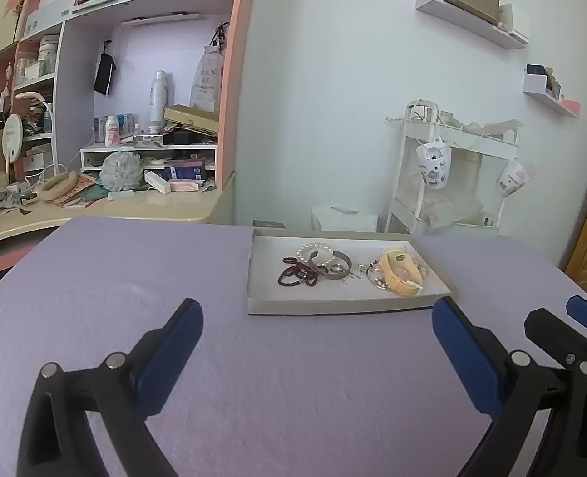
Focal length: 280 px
Need depth of the spot at pixel (529, 262) from the camera. Answer in centimeters. Answer in a sentence.
Answer:
Measured from the camera, the spot at pixel (529, 262) is 49.7cm away.
Find the distance between the spot at pixel (254, 63) and the camera. Answer in centimeters. Answer in a sentence.
Answer:
From the look of it, the spot at pixel (254, 63) is 80.3cm from the camera.
does the spot at pixel (208, 79) exceed 40cm in distance from the camera
(yes/no)
Answer:
Yes
Depth of the spot at pixel (257, 389) from the viewer? Answer in centimeters. Answer in a sentence.
Answer:
Along the camera's viewing axis, the spot at pixel (257, 389) is 23.6cm out.
From the camera's viewpoint, is the spot at pixel (489, 81) closer in than the spot at pixel (202, 383)? (yes/no)
Answer:
No
what depth is the spot at pixel (221, 353) at
Answer in centimeters. Answer in a sentence.
Answer:
Seen from the camera, the spot at pixel (221, 353) lies at a depth of 27.1cm.
